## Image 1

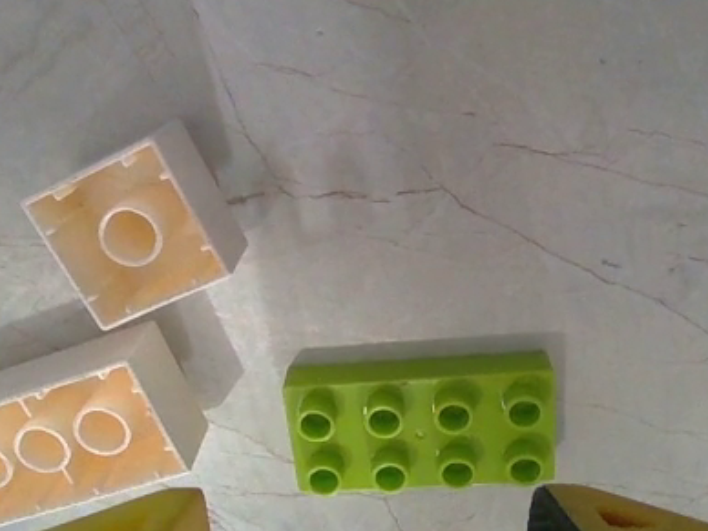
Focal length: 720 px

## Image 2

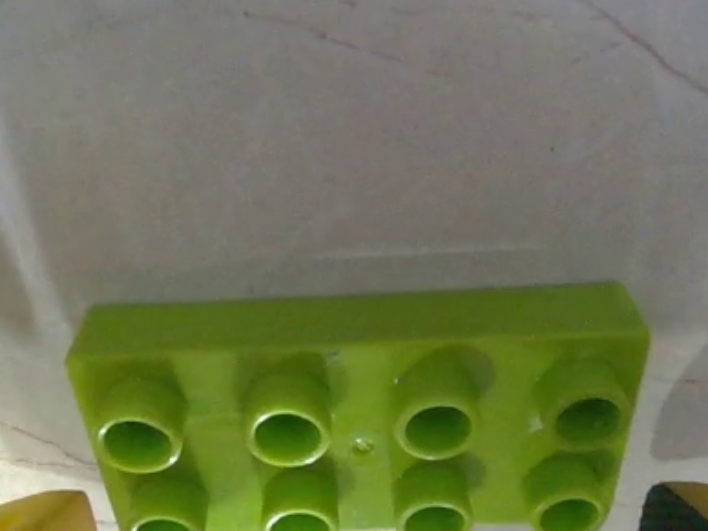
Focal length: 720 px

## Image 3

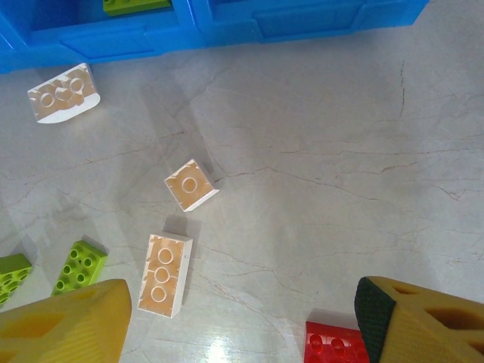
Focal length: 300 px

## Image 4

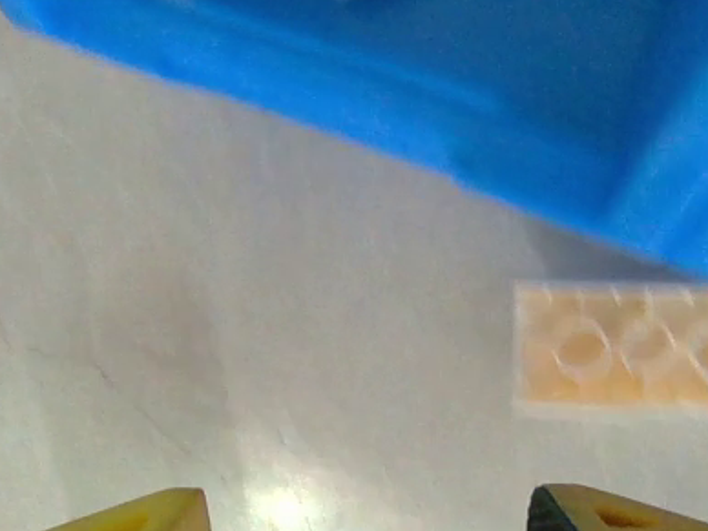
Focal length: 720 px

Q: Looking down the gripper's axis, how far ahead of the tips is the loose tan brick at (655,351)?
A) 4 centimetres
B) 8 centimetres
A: B
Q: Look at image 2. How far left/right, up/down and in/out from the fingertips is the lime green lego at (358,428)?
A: left 0 centimetres, up 2 centimetres, back 0 centimetres
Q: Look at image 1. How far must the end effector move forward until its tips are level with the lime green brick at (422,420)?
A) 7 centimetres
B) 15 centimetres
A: A
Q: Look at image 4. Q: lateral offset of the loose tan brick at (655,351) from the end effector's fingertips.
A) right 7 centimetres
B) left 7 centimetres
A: A
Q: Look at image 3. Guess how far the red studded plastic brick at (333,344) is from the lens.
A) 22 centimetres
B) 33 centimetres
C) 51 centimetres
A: A
